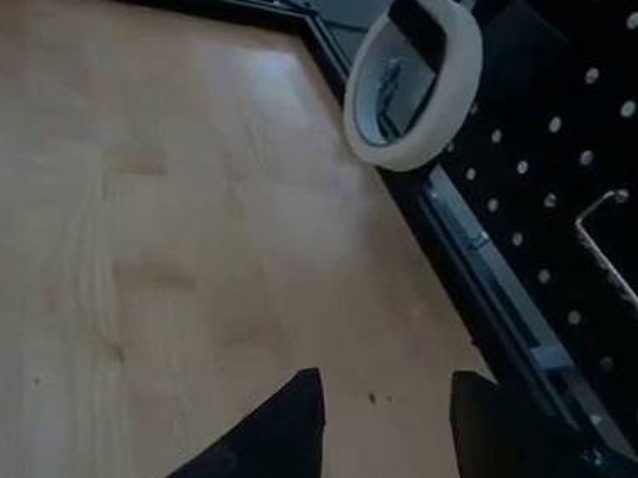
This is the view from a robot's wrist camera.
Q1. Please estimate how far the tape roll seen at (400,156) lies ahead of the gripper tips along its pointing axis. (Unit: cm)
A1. 22.3cm

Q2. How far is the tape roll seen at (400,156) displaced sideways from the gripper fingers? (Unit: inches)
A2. right by 1.1in

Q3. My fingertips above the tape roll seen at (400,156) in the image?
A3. no

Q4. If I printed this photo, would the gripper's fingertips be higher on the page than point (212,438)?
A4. yes

